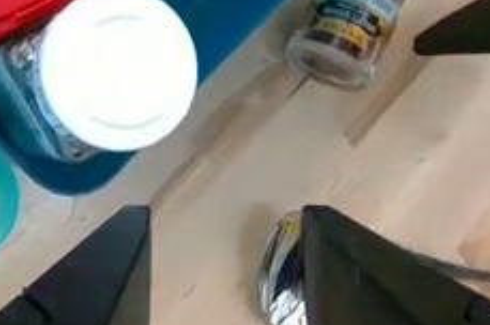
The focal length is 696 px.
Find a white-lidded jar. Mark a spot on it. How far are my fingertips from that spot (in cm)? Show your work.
Where the fingertips would meet: pixel (232, 232), depth ~ 11.0 cm
White-lidded jar: pixel (114, 73), depth ~ 18.1 cm
Ahead = object depth - fingertip depth = 18.1 - 11.0 = 7.1 cm
Right of the fingertips ~ -2.4 cm
Down from the fingertips ~ -2.9 cm
Total distance = sqrt(ahead**2 + right**2 + down**2) = sqrt(7.1**2 + (-2.4)**2 + (-2.9)**2) = 8.0 cm
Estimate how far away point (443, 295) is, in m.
0.074
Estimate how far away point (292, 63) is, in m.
0.325
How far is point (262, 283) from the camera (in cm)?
31.1
